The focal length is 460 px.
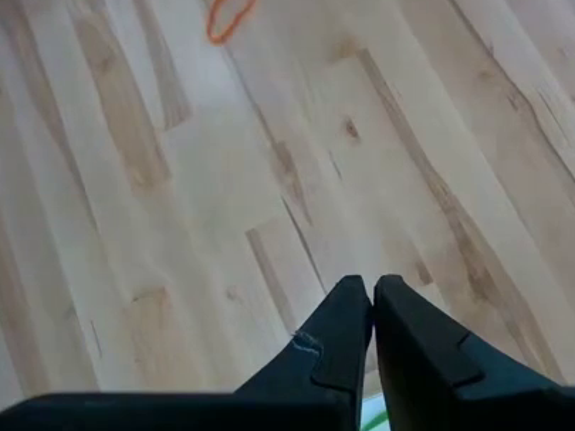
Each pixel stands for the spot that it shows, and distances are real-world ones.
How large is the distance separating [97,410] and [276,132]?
0.412 m

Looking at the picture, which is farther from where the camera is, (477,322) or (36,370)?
(36,370)

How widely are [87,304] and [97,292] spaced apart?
0.014 metres

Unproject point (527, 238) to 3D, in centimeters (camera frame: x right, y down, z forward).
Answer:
(19.9, 1.9, 36.4)

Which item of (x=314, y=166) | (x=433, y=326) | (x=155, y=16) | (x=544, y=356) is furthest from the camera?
(x=155, y=16)

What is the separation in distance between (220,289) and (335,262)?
0.106 metres

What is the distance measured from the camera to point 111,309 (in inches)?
17.35

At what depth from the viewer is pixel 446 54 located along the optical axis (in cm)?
41.2

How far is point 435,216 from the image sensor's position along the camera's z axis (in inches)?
15.20

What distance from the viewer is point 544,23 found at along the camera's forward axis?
0.395 meters

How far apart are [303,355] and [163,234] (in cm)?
39.4

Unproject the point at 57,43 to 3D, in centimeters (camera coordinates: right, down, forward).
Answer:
(-24.4, -18.4, 51.9)

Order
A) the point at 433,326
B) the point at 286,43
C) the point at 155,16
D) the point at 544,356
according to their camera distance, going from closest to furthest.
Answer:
1. the point at 433,326
2. the point at 544,356
3. the point at 286,43
4. the point at 155,16

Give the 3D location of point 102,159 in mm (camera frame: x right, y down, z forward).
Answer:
(-181, -55, 476)

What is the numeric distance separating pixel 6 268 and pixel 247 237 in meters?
0.247

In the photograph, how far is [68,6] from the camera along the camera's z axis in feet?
1.724

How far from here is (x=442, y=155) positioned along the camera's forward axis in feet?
1.295

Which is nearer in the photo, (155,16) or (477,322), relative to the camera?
(477,322)

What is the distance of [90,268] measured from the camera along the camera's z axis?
0.455 metres

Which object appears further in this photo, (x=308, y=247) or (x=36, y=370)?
(x=36, y=370)

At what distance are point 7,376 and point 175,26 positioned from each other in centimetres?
37.7

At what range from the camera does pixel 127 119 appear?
1.570ft

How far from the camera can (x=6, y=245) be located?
18.98 inches
